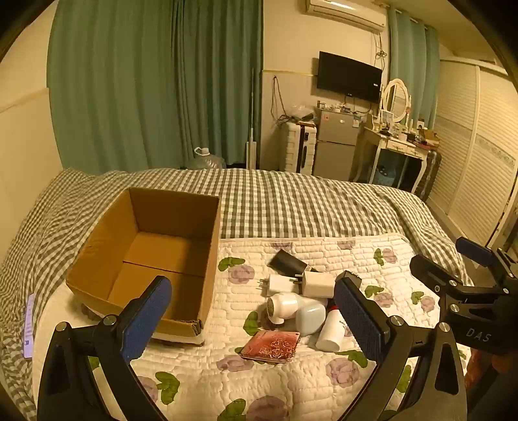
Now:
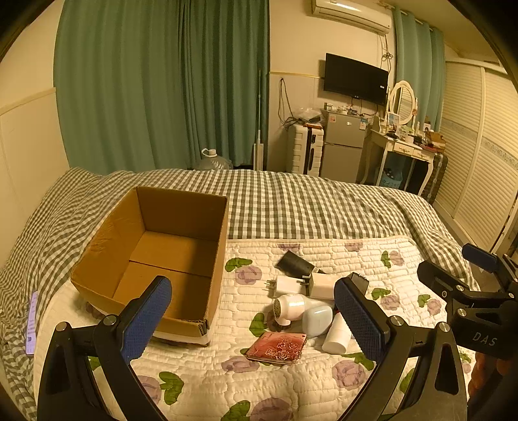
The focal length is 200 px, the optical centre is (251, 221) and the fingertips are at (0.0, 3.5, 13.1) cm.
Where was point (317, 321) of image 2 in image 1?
[310, 320]
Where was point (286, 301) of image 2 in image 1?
[279, 300]
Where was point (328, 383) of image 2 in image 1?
[322, 381]
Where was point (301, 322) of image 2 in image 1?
[294, 321]
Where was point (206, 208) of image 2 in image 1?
[198, 208]
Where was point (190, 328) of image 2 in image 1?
[184, 328]
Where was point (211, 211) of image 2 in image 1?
[203, 211]
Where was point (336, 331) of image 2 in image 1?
[329, 328]
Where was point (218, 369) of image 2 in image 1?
[213, 368]
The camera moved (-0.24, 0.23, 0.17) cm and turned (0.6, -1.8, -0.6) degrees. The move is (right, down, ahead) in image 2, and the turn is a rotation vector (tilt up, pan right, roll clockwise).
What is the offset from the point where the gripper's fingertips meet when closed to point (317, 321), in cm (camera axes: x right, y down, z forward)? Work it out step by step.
Same point in image 1: (310, 320)
Lens distortion: too large to triangulate
Estimated depth ≈ 25.0 cm
Right of the camera ≈ 9.5 cm
Down from the camera ≈ 14.4 cm
Offset = (right, down, depth) - fingertips = (9.5, 14.4, 25.0) - (0.0, 3.5, 13.1) = (9.5, 10.9, 11.9) cm
Between the fingers? no
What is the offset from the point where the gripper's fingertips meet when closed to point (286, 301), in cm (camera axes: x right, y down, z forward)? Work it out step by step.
Same point in image 1: (279, 300)
Lens distortion: small
Without the rotation = (279, 300) rotated by (-0.6, 1.8, 0.6) degrees = (285, 303)
Shift in y = 303 - 301 = 2 px, too small to triangulate
Estimated depth ≈ 27.3 cm
Right of the camera ≈ 5.1 cm
Down from the camera ≈ 11.6 cm
Offset = (right, down, depth) - fingertips = (5.1, 11.6, 27.3) - (0.0, 3.5, 13.1) = (5.1, 8.1, 14.2) cm
Between the fingers? no
